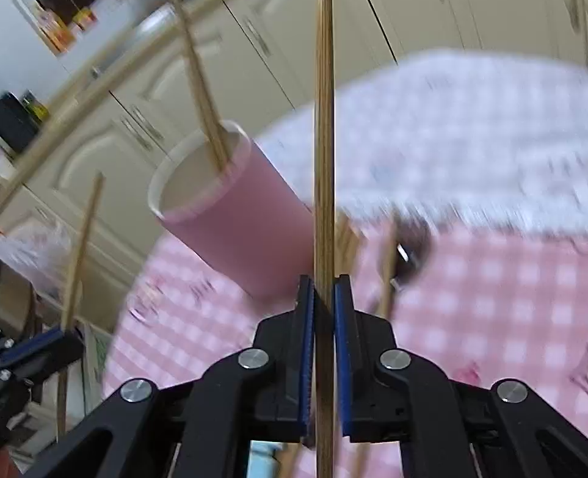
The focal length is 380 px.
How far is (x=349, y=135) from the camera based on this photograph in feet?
1.127

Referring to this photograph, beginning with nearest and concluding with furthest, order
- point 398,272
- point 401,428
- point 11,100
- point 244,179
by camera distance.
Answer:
point 401,428
point 244,179
point 398,272
point 11,100

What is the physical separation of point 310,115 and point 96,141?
0.887 meters

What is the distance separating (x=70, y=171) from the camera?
102.6 cm

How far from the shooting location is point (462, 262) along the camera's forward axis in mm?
222

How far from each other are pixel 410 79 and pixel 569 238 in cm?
23.3

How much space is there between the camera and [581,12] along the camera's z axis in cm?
43.8

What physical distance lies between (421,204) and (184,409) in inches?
8.75

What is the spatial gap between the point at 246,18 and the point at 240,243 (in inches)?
38.98

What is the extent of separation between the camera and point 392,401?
75 mm

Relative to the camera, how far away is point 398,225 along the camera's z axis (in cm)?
25.8

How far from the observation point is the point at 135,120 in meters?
1.028

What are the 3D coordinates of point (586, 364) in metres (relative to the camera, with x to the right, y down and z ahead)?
(0.150, 0.073, 0.147)

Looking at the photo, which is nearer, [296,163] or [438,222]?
[438,222]

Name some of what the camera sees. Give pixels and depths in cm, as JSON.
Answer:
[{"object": "white cloth", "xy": [535, 133], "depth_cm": 23.3}, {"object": "fork", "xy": [407, 253], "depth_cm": 24.4}]

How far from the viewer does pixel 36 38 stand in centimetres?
113.8

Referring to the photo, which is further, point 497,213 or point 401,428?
point 497,213

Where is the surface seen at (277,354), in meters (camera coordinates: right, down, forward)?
(-0.004, 0.029, 0.092)
